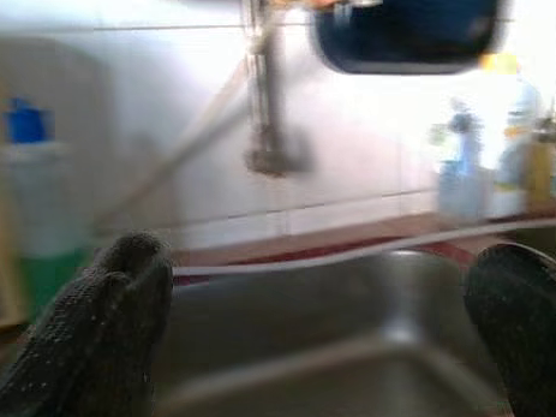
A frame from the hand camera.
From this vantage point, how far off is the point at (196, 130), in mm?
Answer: 603 mm or so.
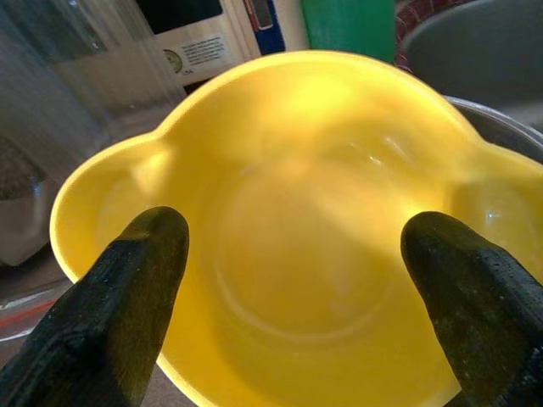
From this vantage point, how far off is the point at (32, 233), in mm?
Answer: 198 mm or so.
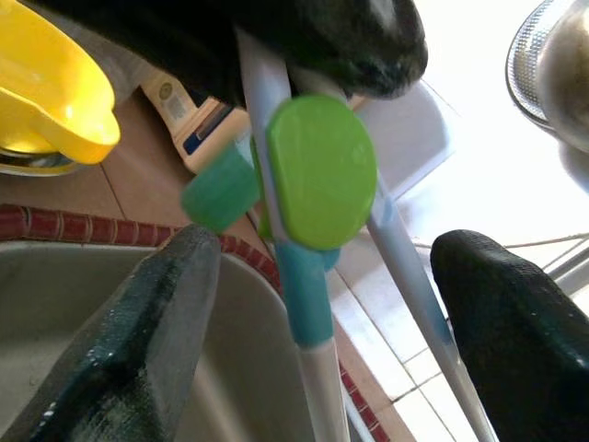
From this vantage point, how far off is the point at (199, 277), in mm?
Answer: 85 mm or so.
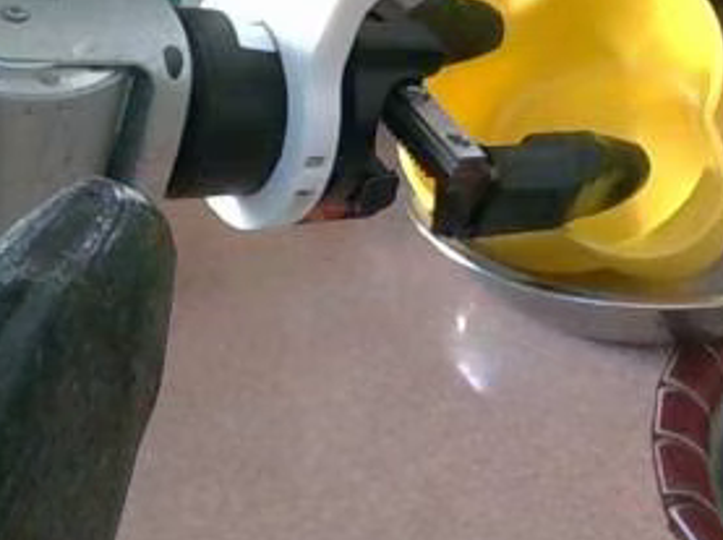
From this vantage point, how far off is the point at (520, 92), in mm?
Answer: 353 mm or so.
